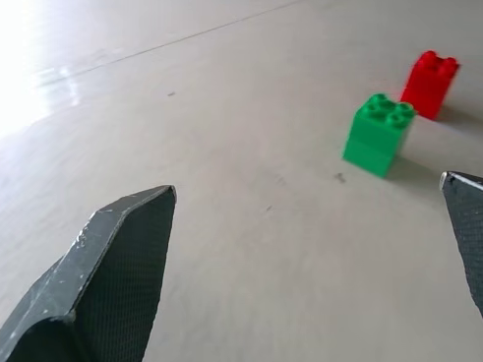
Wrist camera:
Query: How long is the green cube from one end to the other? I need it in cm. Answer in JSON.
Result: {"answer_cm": 4.5}
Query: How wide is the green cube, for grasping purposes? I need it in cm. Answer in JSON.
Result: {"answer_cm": 3.1}
